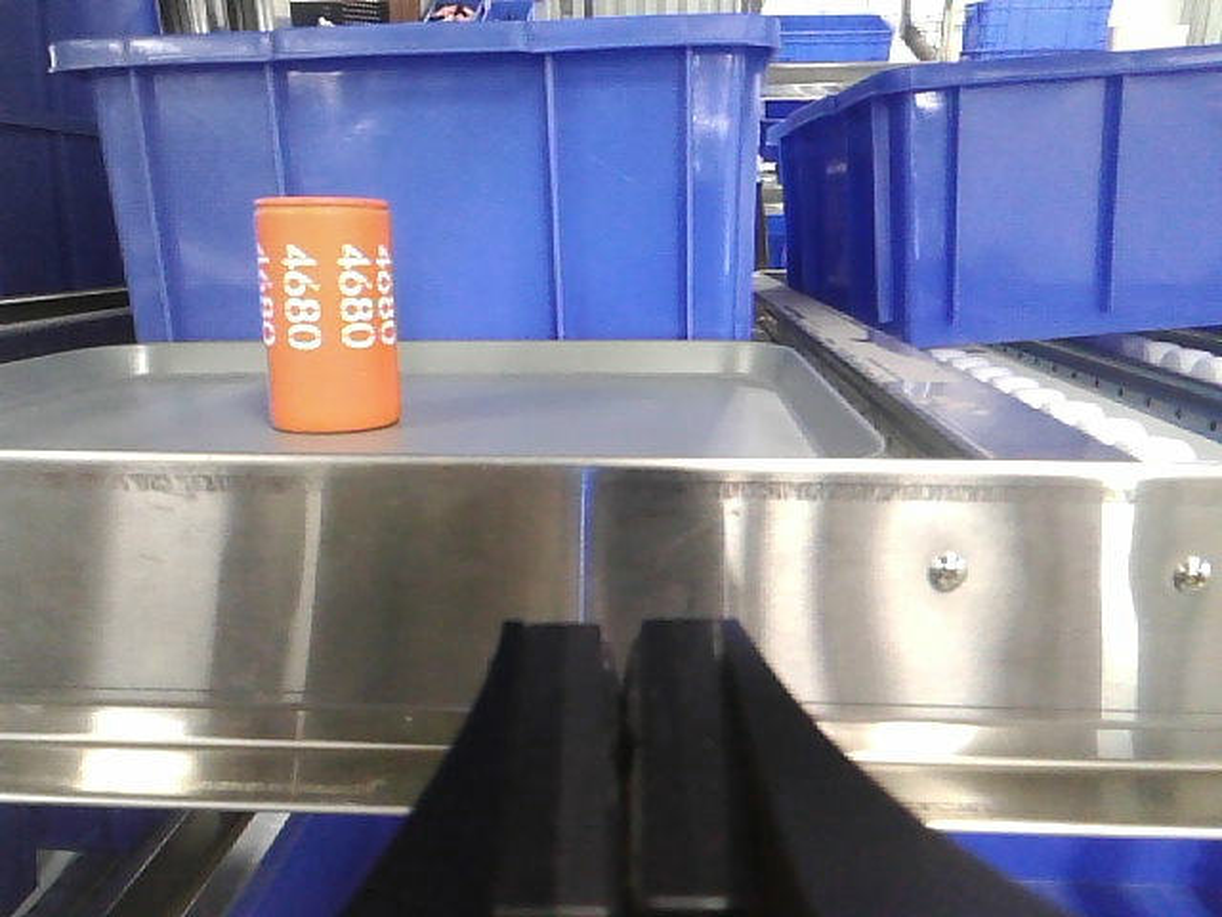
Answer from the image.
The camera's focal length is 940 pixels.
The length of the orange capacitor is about 82 millimetres.
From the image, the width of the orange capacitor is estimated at 45 millimetres.
